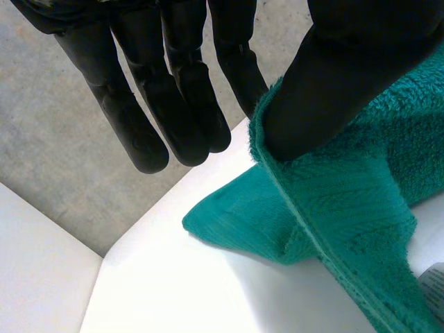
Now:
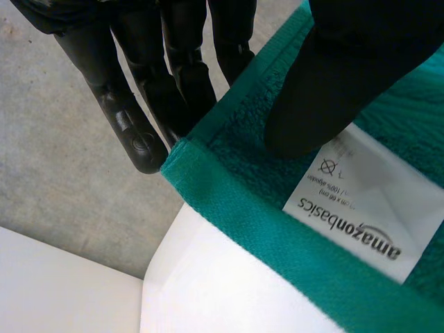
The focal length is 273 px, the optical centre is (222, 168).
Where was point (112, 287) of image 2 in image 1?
[76, 256]
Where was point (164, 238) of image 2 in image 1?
[131, 227]
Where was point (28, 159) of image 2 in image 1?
[38, 130]
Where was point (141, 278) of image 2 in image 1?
[102, 256]
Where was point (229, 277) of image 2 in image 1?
[176, 258]
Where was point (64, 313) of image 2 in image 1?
[34, 263]
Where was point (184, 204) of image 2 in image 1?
[157, 203]
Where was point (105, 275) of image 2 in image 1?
[72, 244]
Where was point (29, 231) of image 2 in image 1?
[18, 190]
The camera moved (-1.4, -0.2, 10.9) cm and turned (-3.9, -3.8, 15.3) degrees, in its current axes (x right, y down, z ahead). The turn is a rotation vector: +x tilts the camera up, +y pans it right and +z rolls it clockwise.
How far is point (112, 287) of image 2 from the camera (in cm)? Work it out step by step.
Same point in image 1: (76, 256)
Lens distortion: small
Without the rotation = (76, 256) rotated by (3.9, 3.8, -15.3) degrees = (125, 265)
Disparity in y = 265 − 287 = -22 px
Pixels from centre = 265 − 168 = 97 px
Depth = (focal length × move down − pixels from centre × move ahead) / disparity = (273 × (-0.2) − 97 × 10.9) / (-22) = (-54.6 − 1057.3) / (-22) = -1111.9 / (-22) = 50.5 cm
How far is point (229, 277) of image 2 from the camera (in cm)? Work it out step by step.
Same point in image 1: (176, 258)
Lens distortion: small
Without the rotation = (176, 258) rotated by (3.9, 3.8, -15.3) degrees = (217, 244)
Disparity in y = 244 − 277 = -33 px
Pixels from centre = 244 − 168 = 76 px
Depth = (focal length × move down − pixels from centre × move ahead) / disparity = (273 × (-0.2) − 76 × 10.9) / (-33) = (-54.6 − 828.4) / (-33) = -883 / (-33) = 26.8 cm
